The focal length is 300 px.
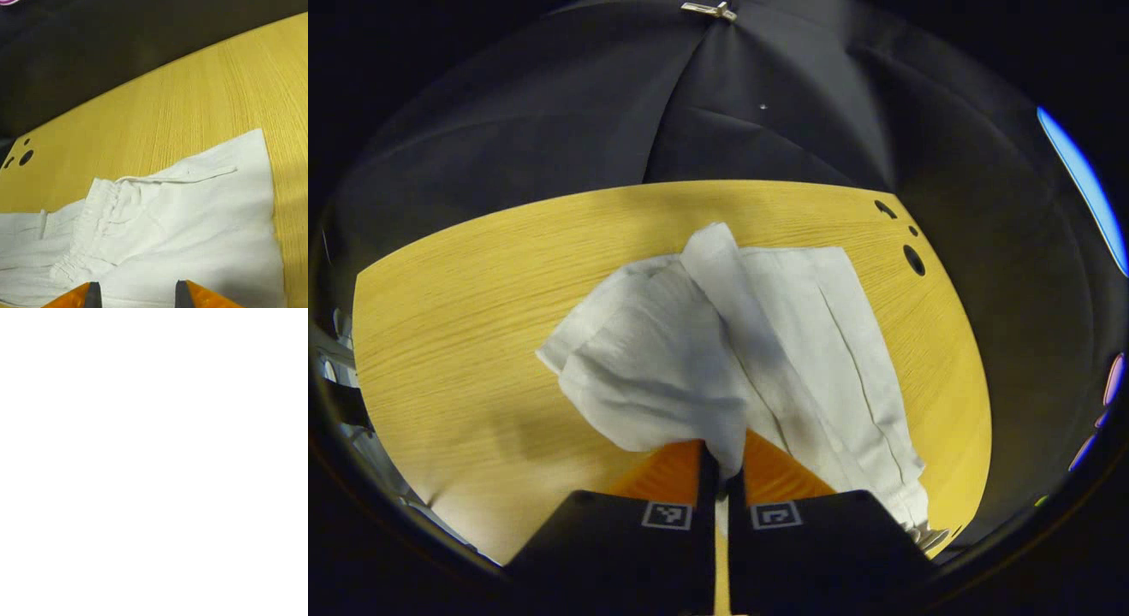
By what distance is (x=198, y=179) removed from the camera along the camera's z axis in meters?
0.358

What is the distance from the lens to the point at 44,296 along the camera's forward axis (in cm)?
37.8

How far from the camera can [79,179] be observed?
571 millimetres

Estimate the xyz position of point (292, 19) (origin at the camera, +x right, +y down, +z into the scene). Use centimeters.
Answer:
(31.0, -33.5, 54.3)

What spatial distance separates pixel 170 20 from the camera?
57.2cm

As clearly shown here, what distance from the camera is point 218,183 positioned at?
34.0 cm

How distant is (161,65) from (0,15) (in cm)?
39.9

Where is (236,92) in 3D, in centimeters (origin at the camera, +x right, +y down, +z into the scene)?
(14.4, -12.0, 49.1)

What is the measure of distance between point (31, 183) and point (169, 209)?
0.452m

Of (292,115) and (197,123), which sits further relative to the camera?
(197,123)

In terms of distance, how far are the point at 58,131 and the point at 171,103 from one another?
37.5 cm

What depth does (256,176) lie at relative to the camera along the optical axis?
31.8 cm

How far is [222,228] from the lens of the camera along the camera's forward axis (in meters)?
0.290

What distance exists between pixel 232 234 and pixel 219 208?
42mm

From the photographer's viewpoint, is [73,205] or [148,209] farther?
[73,205]

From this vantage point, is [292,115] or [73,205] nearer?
[292,115]

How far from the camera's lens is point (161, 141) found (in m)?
0.513

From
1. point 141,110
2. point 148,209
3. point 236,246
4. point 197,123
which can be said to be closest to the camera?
point 236,246

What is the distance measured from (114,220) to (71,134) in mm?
410

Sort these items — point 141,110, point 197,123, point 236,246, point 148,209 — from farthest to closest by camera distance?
point 141,110
point 197,123
point 148,209
point 236,246

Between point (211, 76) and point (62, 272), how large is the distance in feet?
1.575

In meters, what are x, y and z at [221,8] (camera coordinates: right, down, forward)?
(0.146, -0.347, 0.543)

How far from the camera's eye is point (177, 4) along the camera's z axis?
536mm
